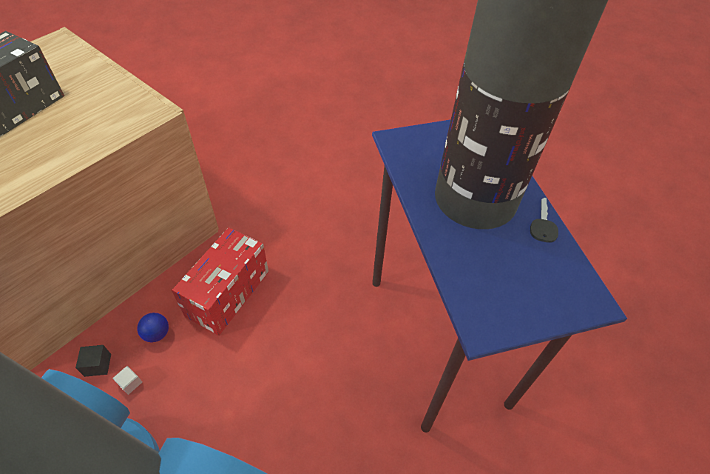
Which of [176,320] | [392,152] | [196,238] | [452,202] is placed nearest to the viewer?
[452,202]

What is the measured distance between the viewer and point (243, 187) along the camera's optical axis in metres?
0.934

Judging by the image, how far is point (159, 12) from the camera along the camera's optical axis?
130.3 cm

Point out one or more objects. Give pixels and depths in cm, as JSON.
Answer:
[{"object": "key", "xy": [543, 226], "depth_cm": 50.7}, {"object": "ball", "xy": [152, 327], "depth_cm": 71.1}]

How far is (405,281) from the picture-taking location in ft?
2.681

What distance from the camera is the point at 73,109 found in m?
0.666

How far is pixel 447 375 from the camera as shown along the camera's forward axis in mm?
522

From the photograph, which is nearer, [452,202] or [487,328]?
[487,328]

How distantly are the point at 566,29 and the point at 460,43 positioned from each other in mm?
987

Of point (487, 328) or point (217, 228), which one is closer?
point (487, 328)

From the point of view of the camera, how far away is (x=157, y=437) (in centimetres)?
65.8

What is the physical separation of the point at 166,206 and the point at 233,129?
34.4 centimetres

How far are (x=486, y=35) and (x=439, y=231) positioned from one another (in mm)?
198

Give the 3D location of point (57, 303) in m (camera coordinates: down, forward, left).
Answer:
(0.090, 0.679, 0.404)

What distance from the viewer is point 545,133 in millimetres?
420

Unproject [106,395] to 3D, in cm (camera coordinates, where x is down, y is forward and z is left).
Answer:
(16.0, 50.6, 25.2)

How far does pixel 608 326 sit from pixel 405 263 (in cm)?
32.8

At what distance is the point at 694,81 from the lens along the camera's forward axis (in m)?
1.181
